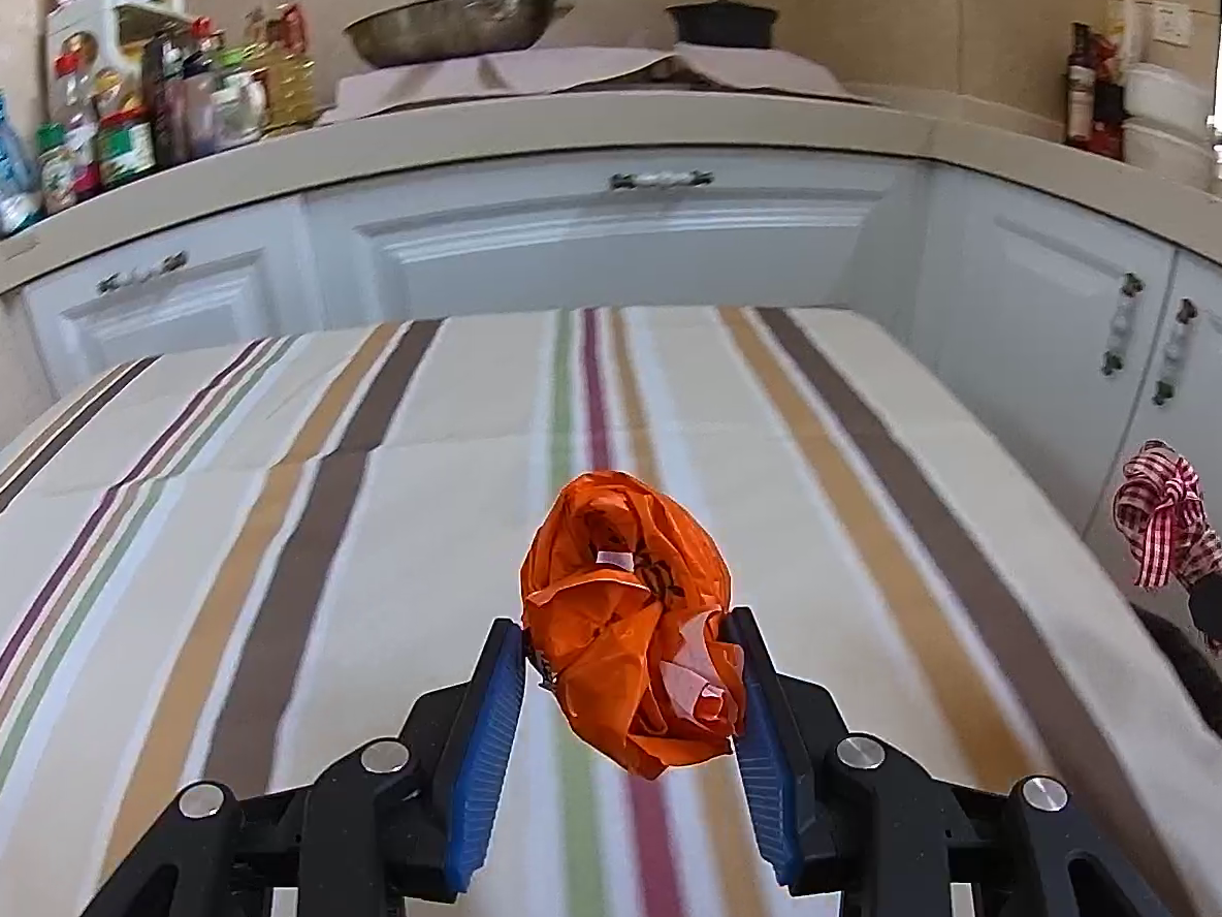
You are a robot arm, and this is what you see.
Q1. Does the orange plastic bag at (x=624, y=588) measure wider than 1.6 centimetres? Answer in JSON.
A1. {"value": true}

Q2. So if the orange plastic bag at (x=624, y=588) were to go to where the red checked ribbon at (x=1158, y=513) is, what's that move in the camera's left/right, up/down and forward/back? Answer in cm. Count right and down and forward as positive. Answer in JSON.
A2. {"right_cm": 13.8, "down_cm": -1.0, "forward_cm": 1.1}

